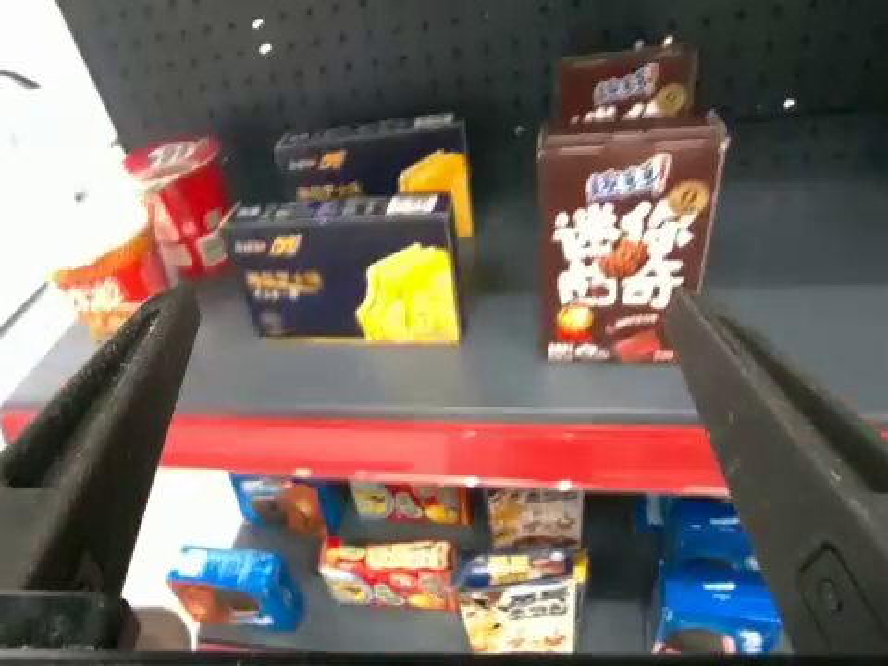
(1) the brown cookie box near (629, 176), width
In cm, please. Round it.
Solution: 9 centimetres or so.
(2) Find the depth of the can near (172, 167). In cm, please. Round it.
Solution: It's roughly 51 centimetres from the lens.
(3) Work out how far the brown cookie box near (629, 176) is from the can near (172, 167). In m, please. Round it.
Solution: Best guess: 0.37 metres.
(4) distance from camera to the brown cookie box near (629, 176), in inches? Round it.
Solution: It's about 12 inches away.
